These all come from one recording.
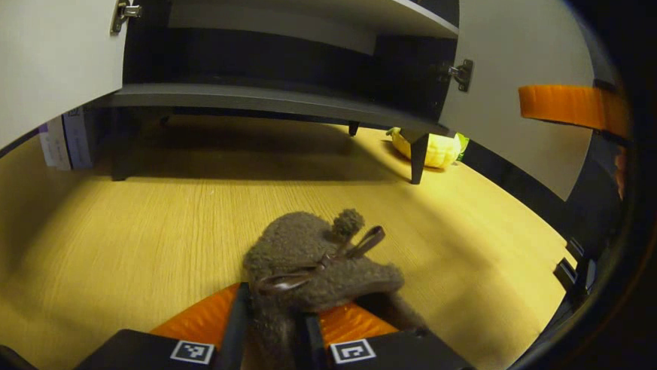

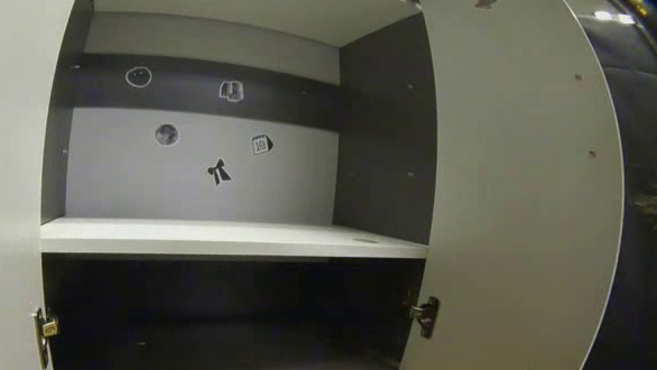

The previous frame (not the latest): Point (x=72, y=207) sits 5.7 inches from the camera.
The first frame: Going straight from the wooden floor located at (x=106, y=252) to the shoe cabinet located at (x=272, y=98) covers 9.2 inches.
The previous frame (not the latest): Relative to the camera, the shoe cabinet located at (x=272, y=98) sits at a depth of 8.9 inches.
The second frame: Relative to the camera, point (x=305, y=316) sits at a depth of 24.9 inches.
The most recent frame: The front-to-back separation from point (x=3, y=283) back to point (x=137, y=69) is 15.7 inches.
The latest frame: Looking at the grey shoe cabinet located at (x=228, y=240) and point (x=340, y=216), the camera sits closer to the grey shoe cabinet located at (x=228, y=240).
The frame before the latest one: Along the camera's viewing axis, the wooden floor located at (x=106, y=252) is 5.2 inches out.
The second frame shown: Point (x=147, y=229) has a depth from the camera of 14.4 inches.
